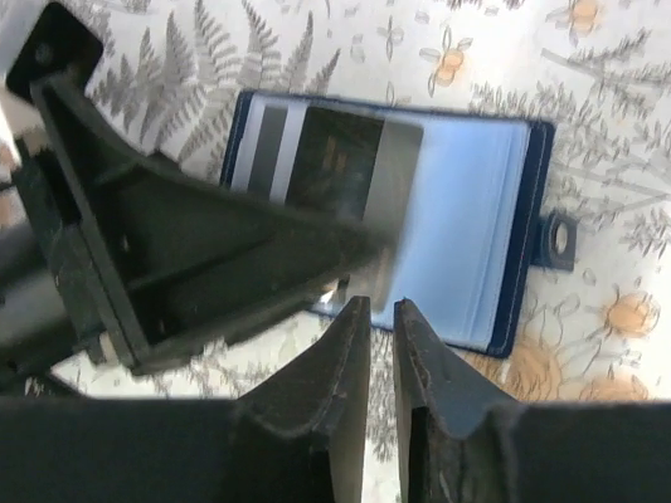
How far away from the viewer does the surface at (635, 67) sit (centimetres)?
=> 21.8 centimeters
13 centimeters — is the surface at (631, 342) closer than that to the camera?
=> no
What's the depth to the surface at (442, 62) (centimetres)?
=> 25.1 centimeters
